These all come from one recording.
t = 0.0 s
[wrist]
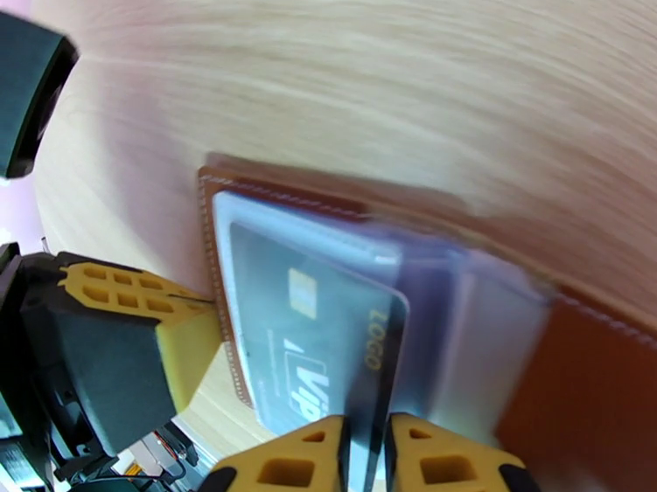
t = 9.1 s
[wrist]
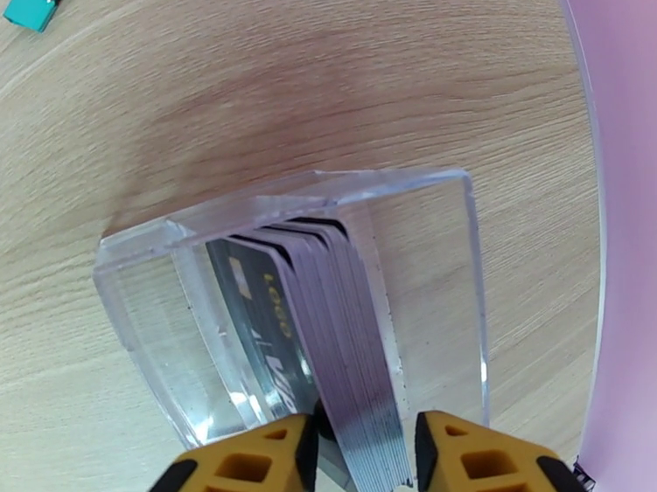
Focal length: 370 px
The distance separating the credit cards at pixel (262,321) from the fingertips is 4.1cm.
